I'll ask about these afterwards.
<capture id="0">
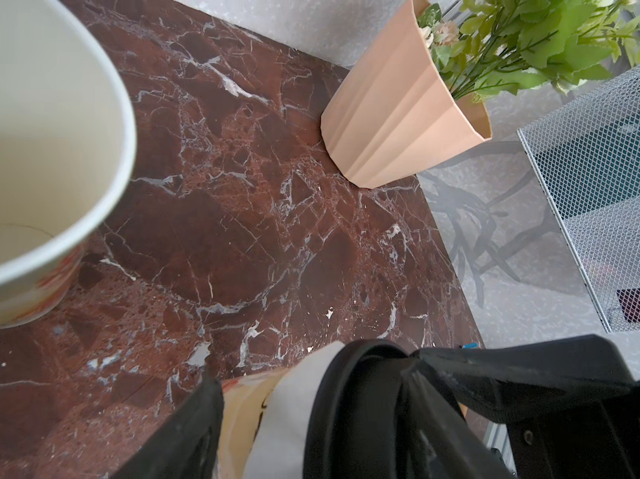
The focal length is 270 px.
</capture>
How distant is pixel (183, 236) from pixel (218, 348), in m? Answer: about 0.10 m
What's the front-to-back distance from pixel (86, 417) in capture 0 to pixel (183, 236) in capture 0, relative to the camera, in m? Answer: about 0.07 m
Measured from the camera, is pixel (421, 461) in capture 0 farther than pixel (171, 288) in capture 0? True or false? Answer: false
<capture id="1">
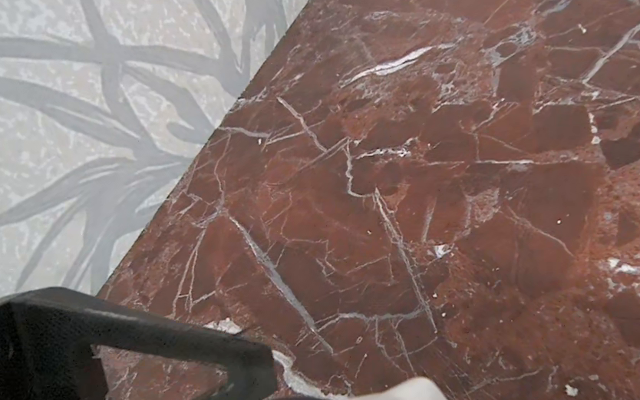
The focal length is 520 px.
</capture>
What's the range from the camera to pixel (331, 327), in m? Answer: about 0.36 m
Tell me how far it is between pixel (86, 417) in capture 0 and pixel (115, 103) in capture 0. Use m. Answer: about 0.19 m
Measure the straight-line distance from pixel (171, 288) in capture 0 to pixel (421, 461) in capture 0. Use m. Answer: about 0.21 m
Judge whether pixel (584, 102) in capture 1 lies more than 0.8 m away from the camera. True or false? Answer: false
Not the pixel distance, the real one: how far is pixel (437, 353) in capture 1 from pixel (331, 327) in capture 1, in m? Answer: about 0.09 m
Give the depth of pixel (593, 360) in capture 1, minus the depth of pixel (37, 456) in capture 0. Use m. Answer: 0.10 m
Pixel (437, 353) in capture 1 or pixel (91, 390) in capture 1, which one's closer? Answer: pixel (91, 390) in capture 1
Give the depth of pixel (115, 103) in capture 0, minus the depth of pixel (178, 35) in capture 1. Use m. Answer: -0.60 m
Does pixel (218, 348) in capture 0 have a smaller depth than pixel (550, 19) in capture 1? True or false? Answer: true
